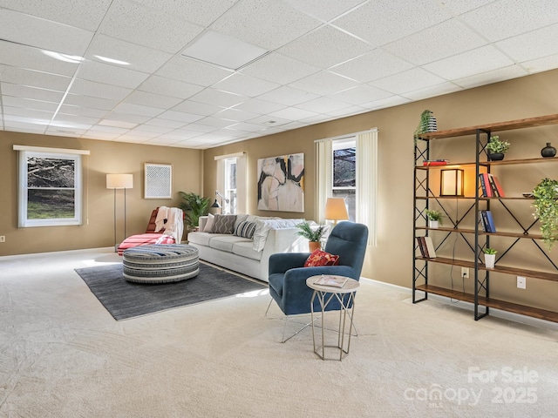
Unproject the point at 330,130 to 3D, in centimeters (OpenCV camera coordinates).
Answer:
(84, -127, 543)

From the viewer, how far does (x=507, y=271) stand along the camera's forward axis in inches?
129

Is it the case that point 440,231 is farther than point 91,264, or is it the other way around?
point 91,264

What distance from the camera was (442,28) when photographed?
2.46 m

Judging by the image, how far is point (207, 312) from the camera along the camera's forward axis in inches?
141

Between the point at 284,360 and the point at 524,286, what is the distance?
2609 millimetres

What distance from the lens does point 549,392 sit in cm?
215

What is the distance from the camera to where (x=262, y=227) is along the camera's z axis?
486 centimetres

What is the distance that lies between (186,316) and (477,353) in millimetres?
2643

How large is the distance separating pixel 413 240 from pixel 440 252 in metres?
0.48

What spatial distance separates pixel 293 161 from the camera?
19.9ft

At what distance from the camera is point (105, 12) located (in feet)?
7.45

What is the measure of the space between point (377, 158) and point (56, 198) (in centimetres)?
646

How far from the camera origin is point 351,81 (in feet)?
11.8

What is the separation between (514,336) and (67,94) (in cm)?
543

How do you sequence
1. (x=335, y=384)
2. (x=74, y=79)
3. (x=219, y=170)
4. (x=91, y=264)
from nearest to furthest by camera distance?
(x=335, y=384), (x=74, y=79), (x=91, y=264), (x=219, y=170)

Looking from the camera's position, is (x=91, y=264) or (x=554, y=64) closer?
(x=554, y=64)

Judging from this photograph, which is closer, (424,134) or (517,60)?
(517,60)

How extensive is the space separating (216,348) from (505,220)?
3153 mm

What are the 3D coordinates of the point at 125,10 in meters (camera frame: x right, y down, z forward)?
(-1.02, -1.33, 2.25)

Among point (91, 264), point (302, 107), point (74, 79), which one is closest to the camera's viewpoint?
point (74, 79)

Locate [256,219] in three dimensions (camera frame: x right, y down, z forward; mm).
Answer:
(-401, 181, 6070)

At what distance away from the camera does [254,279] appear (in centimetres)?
495
